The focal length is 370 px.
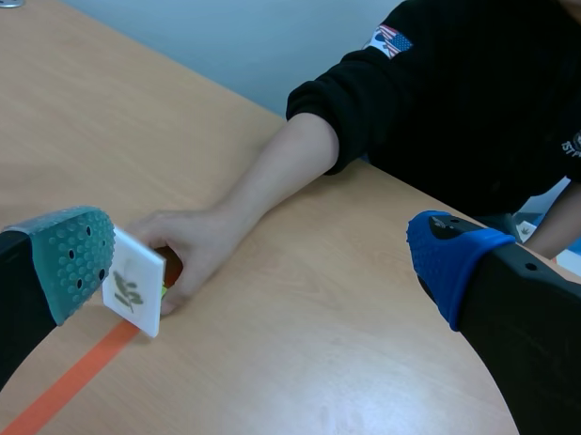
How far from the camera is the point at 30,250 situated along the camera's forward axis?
82 mm

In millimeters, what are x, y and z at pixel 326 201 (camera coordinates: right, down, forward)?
(53, -23, 535)

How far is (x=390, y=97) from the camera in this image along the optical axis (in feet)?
1.681

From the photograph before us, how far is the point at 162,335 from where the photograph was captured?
34.7cm

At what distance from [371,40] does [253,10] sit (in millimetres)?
536

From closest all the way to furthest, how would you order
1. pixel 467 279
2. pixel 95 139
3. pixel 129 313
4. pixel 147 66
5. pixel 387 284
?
pixel 467 279 → pixel 129 313 → pixel 387 284 → pixel 95 139 → pixel 147 66

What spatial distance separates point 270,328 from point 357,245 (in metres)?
0.174

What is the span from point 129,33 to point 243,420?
962mm

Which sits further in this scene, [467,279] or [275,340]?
[275,340]

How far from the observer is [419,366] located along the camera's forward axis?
39.1 centimetres

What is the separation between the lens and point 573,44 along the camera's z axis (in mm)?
482

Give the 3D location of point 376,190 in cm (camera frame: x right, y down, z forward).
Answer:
(13.7, -4.4, 58.4)

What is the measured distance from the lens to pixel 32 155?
0.459 m

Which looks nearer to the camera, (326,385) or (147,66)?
(326,385)

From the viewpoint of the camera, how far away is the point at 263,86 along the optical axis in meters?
1.100

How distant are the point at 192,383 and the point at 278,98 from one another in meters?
0.954

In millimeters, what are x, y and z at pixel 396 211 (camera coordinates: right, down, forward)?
(162, -9, 560)

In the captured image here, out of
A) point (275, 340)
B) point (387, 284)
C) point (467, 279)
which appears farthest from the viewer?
point (387, 284)

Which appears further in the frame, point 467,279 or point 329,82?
point 329,82

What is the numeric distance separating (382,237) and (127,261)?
0.338 m

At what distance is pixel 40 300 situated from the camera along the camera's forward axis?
3.42 inches

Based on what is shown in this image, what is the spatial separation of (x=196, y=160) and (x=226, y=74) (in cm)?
63.5

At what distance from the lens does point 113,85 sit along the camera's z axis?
0.601 meters
